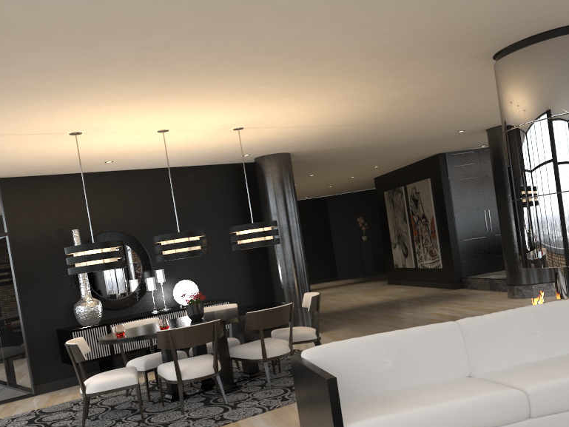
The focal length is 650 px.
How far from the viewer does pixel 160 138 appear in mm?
7190

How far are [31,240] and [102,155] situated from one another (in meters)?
1.59

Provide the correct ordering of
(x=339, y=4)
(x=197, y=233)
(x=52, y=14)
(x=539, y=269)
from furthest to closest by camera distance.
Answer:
(x=539, y=269) > (x=197, y=233) > (x=339, y=4) > (x=52, y=14)

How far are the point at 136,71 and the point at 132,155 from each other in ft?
11.4

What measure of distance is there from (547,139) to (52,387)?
6.39 meters

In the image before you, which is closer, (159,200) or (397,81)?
(397,81)

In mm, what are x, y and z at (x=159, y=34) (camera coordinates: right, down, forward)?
(-738, -1049, 3966)

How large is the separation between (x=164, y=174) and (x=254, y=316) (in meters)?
3.72

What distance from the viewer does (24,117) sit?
17.7 feet

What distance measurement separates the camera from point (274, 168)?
9649 millimetres

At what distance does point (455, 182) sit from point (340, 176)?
2810 millimetres

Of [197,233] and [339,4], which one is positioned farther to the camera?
[197,233]

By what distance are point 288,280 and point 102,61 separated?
5763 mm

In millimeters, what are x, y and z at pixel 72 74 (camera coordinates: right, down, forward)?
(-1419, -923, 4467)

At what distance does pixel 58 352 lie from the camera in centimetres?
820

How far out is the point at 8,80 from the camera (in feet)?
14.4

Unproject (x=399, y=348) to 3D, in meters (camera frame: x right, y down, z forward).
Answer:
(0.66, 0.78, 3.72)

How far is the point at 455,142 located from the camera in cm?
1172

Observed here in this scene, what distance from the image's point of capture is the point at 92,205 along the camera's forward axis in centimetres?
871

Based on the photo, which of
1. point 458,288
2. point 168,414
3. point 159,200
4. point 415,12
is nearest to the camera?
point 415,12

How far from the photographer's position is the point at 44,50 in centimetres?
394

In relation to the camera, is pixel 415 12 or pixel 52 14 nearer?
pixel 52 14

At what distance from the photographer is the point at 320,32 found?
439 centimetres
